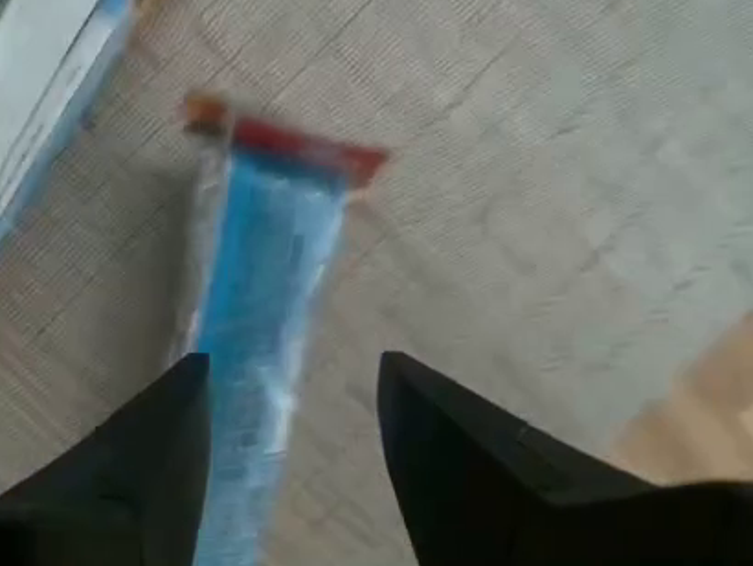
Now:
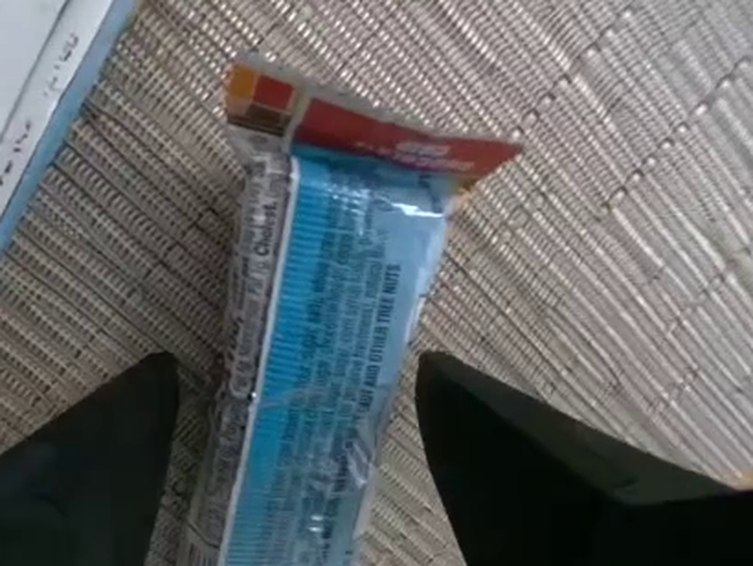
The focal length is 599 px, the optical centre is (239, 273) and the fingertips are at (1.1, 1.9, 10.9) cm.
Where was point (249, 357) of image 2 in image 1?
[193, 299]
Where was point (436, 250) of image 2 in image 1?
[335, 229]
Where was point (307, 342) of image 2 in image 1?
[236, 290]
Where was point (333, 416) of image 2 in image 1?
[255, 347]
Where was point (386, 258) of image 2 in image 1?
[294, 230]
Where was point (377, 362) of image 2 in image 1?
[287, 306]
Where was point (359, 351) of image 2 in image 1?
[274, 298]
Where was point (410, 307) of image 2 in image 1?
[313, 268]
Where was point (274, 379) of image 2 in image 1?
[208, 314]
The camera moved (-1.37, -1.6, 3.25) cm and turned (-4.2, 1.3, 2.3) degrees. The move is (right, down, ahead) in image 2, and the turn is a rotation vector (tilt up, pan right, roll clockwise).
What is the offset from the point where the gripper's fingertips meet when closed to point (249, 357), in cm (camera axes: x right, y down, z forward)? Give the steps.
Same point in image 1: (193, 299)
Lens distortion: small
With the camera's turn undone = (193, 299) rotated by (4.2, -1.3, -2.3) degrees = (180, 257)
Parallax in y = 257 - 357 = -100 px
Pixels from centre = 257 - 273 = -16 px
Depth = (focal length · move down - pixels from centre · move ahead) / parallax = (599 · (-1.6) - (-16) · 3.25) / (-100) = (-958.4 - (-52)) / (-100) = -906.4 / (-100) = 9.1 cm
Right of the camera = (x - centre x) · depth / focal length = (249 - 239) · 9.1 / 599 = 0.2 cm
Down from the camera = (y - centre y) · depth / focal length = (357 - 273) · 9.1 / 599 = 1.3 cm
From the fingertips = (right, down, depth) - fingertips = (0.2, 1.3, 9.1) - (1.1, 1.9, 10.9) = (-0.9, -0.6, -1.8) cm
Between the fingers? maybe
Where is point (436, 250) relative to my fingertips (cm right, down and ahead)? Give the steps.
Same point in image 1: (335, 229)
Lens distortion: small
With the camera's turn undone = (335, 229) rotated by (4.2, -1.3, -2.3) degrees = (319, 181)
Parallax in x = 319 - 436 = -117 px
Pixels from centre = 319 - 239 = 80 px
Depth = (focal length · move right - pixels from centre · move ahead) / parallax = (599 · (-1.37) - 80 · 3.25) / (-117) = (-820.63 - 260) / (-117) = -1080.63 / (-117) = 9.2 cm
Right of the camera = (x - centre x) · depth / focal length = (436 - 239) · 9.2 / 599 = 3.0 cm
Down from the camera = (y - centre y) · depth / focal length = (250 - 273) · 9.2 / 599 = -0.4 cm
From the fingertips = (right, down, depth) - fingertips = (3.0, -0.4, 9.2) - (1.1, 1.9, 10.9) = (1.9, -2.3, -1.7) cm
Between the fingers? no
